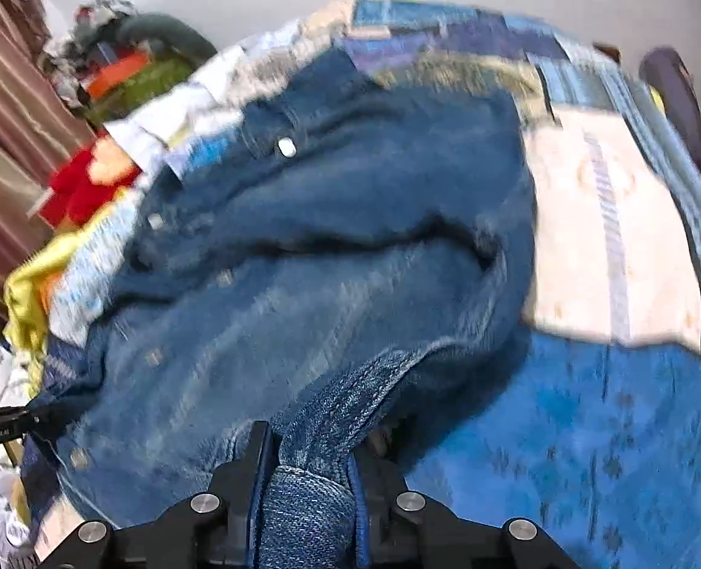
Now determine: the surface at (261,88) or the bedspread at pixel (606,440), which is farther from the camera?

The surface at (261,88) is deeper.

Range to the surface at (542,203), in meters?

About 0.260 m.

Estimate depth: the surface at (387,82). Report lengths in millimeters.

407 mm.

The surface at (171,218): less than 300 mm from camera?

No.

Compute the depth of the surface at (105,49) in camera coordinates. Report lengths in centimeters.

114.9 cm, roughly.

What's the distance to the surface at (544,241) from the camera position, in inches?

Depth: 9.4 in.

